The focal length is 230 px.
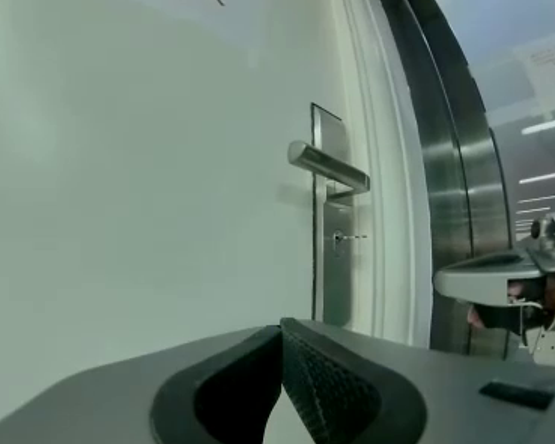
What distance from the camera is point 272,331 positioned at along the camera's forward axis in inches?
3.91

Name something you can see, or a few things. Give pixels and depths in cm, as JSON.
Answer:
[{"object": "small metal key", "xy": [351, 235], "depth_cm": 32.1}]

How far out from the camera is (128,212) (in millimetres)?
165

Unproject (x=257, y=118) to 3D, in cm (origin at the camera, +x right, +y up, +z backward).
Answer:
(-2.3, 12.4, -25.4)

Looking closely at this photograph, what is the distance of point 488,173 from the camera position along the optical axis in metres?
0.497

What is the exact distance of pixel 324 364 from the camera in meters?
0.076

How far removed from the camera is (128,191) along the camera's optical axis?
166 mm

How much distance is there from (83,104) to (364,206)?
0.363m

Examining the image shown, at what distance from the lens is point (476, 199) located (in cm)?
51.8

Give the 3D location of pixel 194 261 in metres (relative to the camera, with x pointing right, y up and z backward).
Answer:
(-0.074, -0.035, -0.195)

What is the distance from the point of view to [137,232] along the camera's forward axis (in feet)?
0.552

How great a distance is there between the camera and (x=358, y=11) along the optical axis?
42.3 centimetres

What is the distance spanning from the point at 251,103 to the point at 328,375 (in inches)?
10.69

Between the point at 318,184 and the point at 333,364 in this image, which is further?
the point at 318,184

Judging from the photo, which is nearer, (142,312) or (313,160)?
(142,312)

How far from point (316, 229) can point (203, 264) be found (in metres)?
0.151

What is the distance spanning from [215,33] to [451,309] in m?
0.704

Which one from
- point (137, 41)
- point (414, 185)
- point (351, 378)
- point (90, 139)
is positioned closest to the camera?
point (351, 378)
